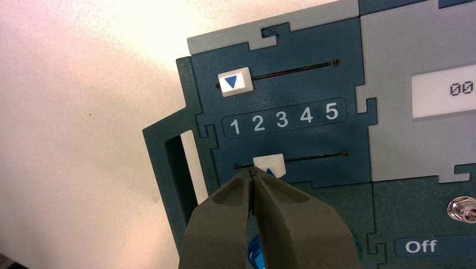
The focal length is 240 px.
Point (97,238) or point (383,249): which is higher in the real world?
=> Point (383,249)
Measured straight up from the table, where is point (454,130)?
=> About 85 millimetres
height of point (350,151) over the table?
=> About 86 millimetres
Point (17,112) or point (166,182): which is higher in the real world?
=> Point (166,182)
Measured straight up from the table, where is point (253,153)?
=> About 86 millimetres
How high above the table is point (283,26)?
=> About 86 millimetres
